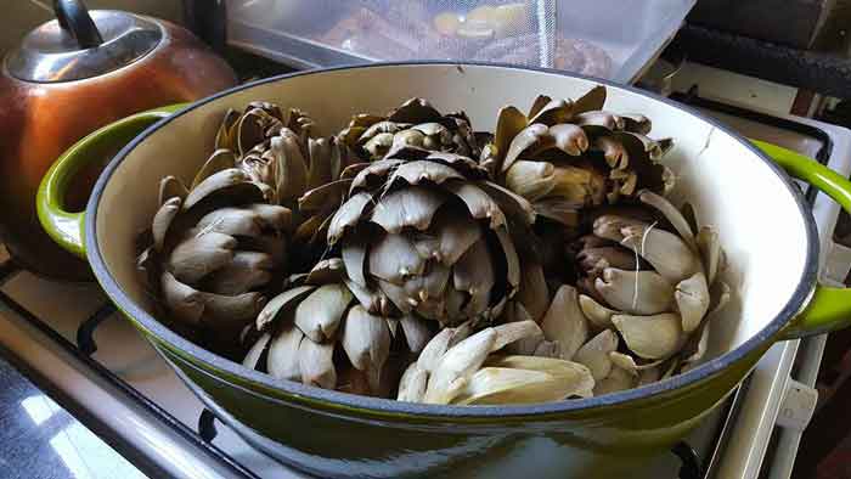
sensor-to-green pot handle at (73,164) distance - 51.0 centimetres
